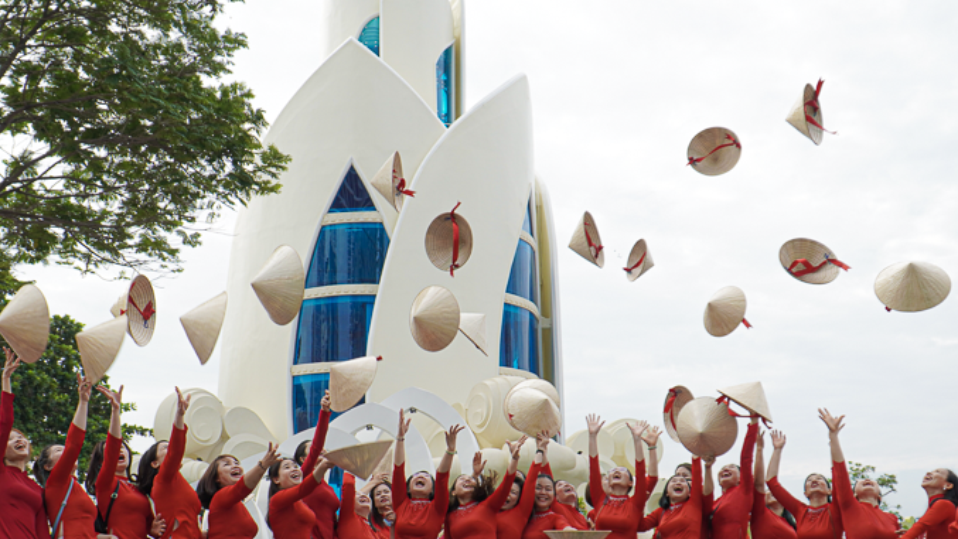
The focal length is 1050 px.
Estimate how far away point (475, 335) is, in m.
9.555
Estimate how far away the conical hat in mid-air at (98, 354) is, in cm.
576.6
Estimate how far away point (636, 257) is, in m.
9.039
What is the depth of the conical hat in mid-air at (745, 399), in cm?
661.3
